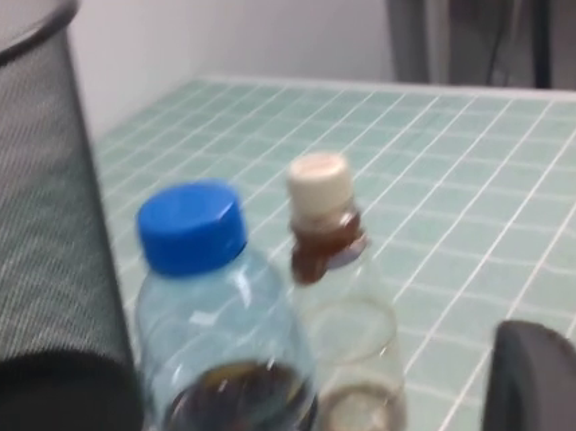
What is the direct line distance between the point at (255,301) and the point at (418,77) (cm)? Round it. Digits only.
132
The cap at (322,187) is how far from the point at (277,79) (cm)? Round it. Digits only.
62
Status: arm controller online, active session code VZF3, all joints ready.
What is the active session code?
VZF3
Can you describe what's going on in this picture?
Two clear bottles stand close together on a pale green surface marked with a grid of white lines. One has a blue lid and dark contents, and the other has a cream-coloured top with something brown around its neck. A dark mesh object is on the left, and dark shapes poke in at the bottom corners.
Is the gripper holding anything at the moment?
No, it doesn't appear to be holding anything.
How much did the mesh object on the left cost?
I can't tell its price from a photo.
